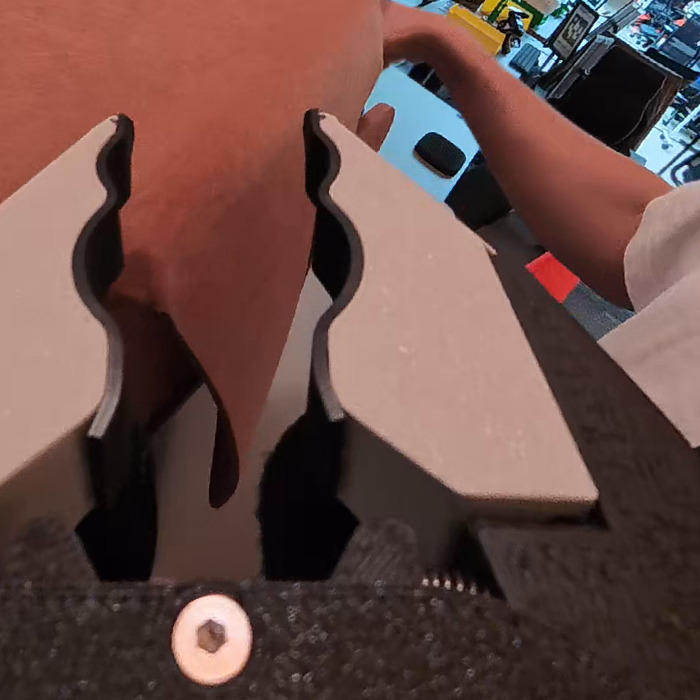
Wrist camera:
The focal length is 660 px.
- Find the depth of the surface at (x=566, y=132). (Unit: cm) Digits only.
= 54.1
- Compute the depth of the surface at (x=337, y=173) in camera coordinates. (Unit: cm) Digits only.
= 11.1
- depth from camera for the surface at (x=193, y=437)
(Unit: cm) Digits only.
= 50.2
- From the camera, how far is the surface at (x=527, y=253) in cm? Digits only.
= 288.5
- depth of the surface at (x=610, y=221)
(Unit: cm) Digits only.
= 52.4
